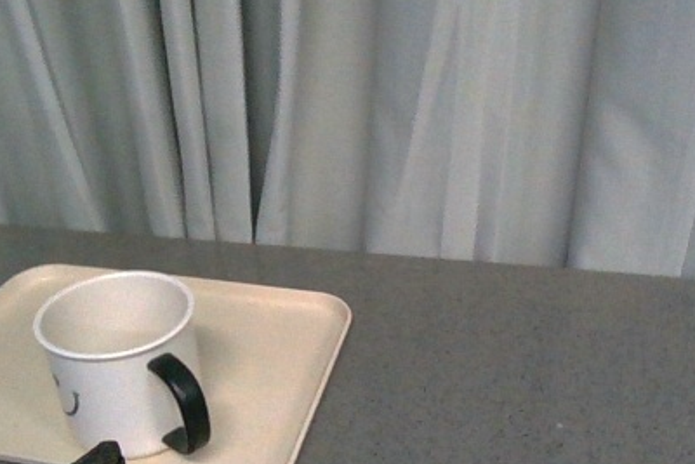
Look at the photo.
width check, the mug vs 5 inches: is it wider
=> nope
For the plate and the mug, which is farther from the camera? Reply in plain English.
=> The plate is more distant.
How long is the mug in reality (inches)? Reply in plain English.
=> Somewhere around 4.7 inches.
